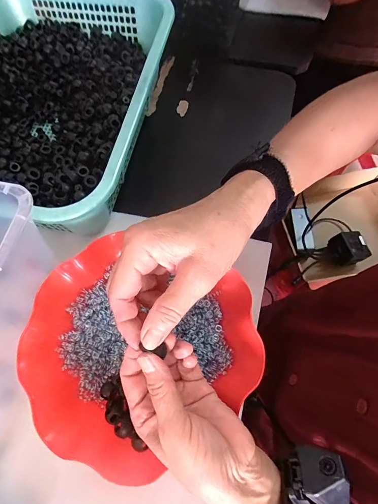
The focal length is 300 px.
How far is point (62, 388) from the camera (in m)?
0.27
